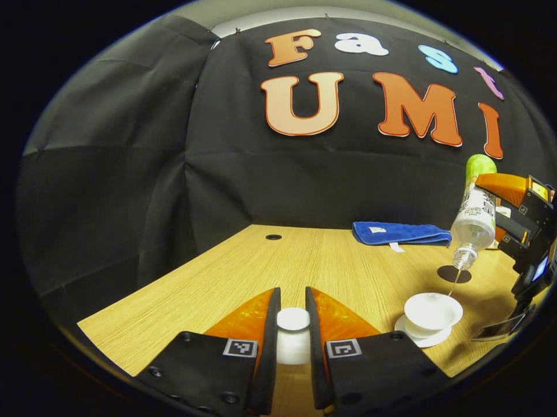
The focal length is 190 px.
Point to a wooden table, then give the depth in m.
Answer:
[221, 277], 0.347 m

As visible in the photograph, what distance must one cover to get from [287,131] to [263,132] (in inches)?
3.66

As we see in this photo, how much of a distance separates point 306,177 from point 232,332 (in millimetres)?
629

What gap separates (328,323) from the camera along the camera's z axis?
0.289 ft

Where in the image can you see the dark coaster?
(454,274)

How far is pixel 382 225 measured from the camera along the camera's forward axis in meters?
0.603

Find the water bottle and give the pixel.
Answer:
(475, 216)

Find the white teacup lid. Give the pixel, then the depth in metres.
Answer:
(293, 333), 0.085 metres

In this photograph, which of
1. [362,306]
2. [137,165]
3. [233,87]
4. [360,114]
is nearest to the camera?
[362,306]

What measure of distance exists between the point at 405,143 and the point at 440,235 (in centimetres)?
38.1

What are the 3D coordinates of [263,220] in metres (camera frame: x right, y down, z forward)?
(-0.064, 0.055, 0.757)

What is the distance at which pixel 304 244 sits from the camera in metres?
0.563

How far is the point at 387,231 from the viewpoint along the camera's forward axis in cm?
56.1

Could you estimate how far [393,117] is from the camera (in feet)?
1.597

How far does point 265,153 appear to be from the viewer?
0.669 meters

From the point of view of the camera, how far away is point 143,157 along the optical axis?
0.443 m

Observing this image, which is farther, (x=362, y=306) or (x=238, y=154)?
(x=238, y=154)

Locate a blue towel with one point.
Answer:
(400, 232)

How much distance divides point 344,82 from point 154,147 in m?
0.715

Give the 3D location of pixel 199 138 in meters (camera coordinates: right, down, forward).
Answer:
(-0.314, -0.312, 0.640)

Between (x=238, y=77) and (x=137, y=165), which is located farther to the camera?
(x=238, y=77)

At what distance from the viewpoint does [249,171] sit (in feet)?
2.303
